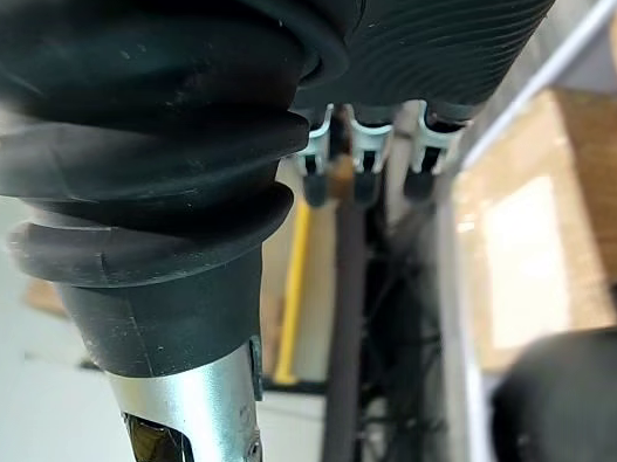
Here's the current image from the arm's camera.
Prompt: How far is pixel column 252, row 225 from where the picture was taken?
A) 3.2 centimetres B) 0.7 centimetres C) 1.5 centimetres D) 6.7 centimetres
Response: D

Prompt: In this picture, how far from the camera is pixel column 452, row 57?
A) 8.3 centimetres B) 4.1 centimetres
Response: A

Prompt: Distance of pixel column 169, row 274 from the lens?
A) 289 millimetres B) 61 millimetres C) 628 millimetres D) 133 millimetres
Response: B

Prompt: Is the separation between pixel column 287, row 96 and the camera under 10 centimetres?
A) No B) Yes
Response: B

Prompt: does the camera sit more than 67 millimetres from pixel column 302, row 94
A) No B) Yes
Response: B

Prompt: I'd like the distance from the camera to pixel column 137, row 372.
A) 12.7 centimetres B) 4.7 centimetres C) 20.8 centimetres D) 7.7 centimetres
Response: D

